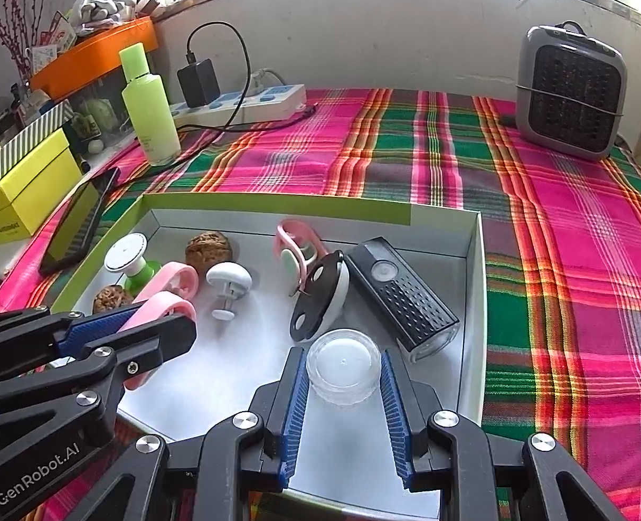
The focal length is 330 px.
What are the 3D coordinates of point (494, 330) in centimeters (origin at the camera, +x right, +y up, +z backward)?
(8.8, -3.5, -14.5)

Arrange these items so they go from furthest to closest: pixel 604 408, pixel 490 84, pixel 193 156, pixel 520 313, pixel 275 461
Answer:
pixel 490 84, pixel 193 156, pixel 520 313, pixel 604 408, pixel 275 461

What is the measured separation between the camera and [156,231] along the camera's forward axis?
246 millimetres

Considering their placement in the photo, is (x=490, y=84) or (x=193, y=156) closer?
(x=193, y=156)

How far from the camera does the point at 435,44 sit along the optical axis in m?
0.407

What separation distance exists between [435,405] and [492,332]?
0.083 metres

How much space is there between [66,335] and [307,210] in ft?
0.478

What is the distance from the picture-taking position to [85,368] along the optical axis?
82 mm

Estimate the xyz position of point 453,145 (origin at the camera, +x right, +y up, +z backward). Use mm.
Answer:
(124, 110, -276)

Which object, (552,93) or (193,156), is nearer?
(552,93)

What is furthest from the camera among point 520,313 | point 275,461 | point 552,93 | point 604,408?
point 552,93

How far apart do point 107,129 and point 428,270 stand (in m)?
0.601

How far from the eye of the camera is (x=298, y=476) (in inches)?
4.46

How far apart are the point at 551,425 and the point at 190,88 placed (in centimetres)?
51.8

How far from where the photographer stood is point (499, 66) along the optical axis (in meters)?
0.393

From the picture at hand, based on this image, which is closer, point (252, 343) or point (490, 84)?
point (252, 343)

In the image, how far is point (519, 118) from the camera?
268 millimetres

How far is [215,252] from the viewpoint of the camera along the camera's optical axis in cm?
18.8

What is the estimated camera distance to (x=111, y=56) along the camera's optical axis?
38.4cm

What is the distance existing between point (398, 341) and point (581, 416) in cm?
10.0

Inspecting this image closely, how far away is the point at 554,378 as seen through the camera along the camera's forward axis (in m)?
0.118

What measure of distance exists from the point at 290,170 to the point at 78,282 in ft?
0.631

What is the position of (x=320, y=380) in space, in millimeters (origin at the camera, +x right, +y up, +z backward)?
(0, -42, -109)
